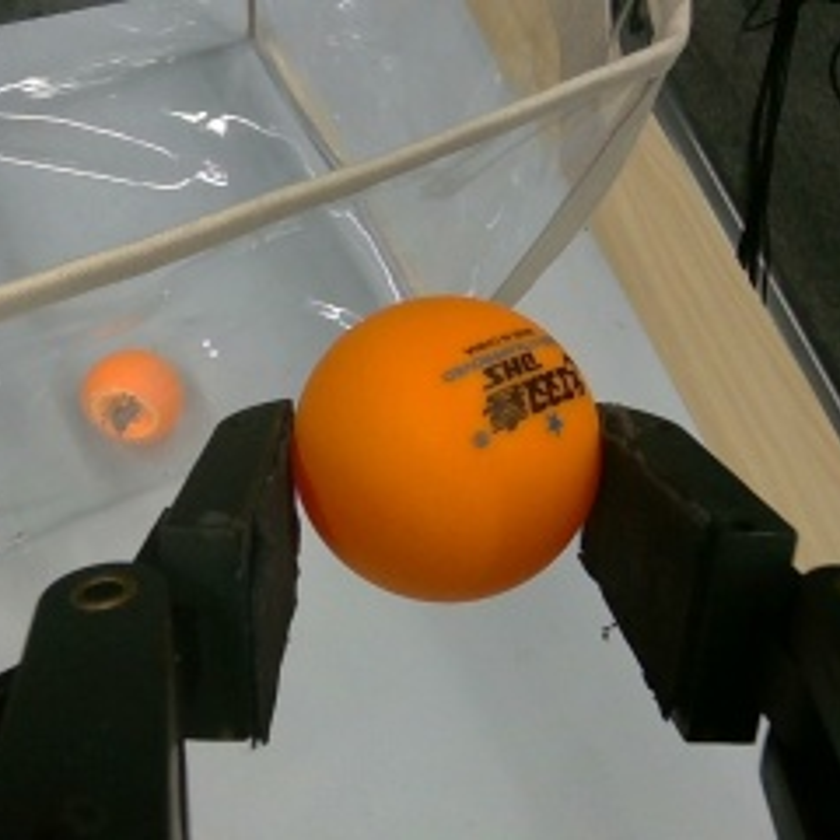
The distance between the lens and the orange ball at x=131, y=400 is 304 millimetres.
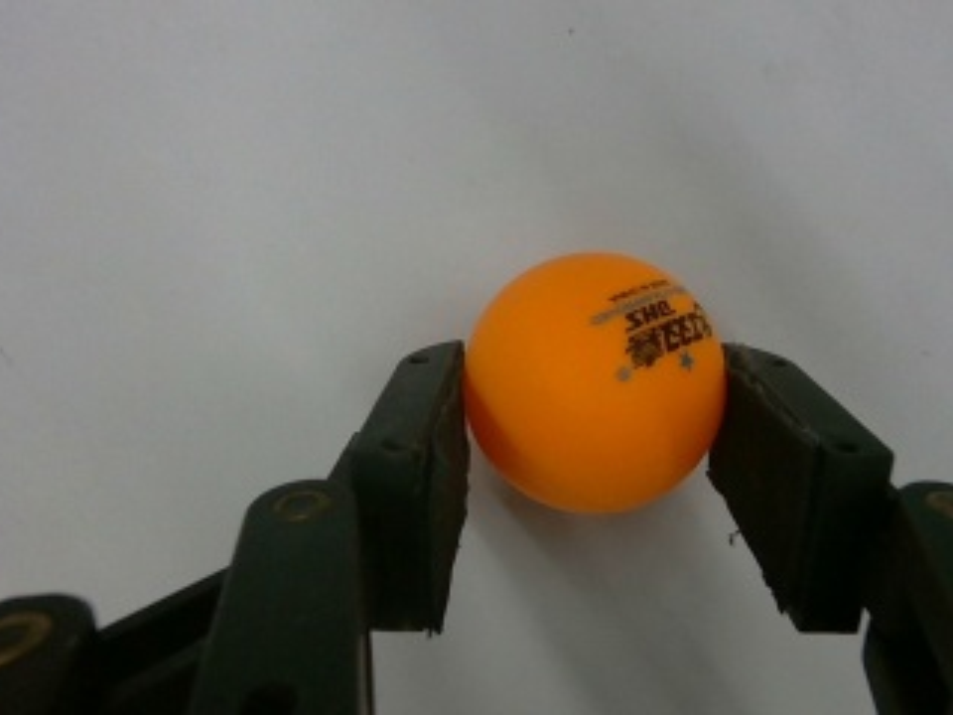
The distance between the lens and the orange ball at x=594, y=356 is 71 millimetres.
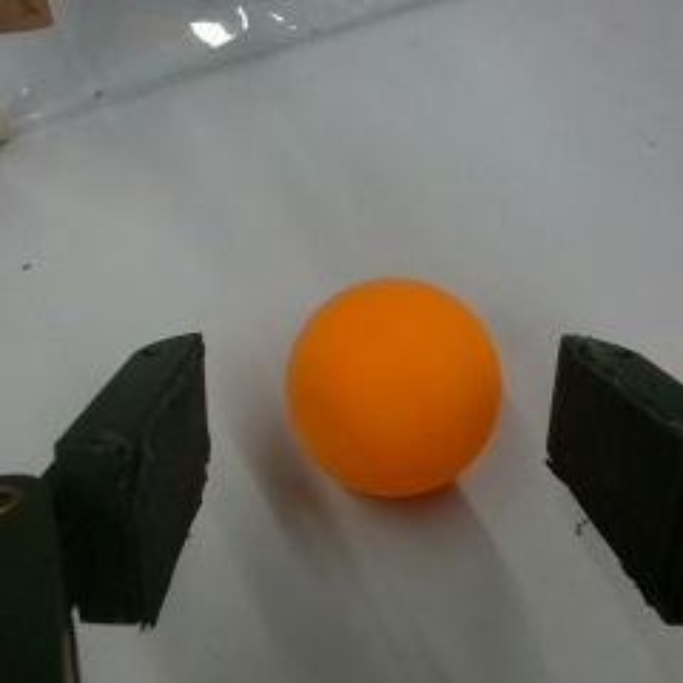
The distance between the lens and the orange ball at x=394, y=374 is 99 millimetres.
